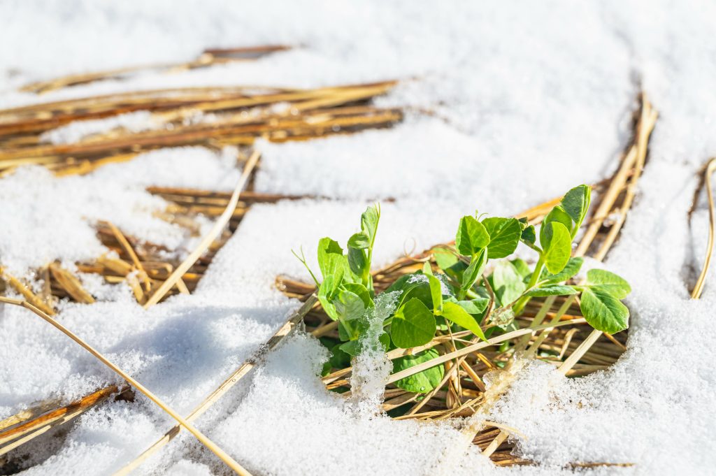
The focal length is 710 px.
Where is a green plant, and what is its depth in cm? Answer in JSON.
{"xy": [466, 286], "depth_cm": 27.0}
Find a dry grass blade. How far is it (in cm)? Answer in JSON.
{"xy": [617, 227], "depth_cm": 33.7}
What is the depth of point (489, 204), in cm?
35.5
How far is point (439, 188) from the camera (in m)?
0.368
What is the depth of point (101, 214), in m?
0.361
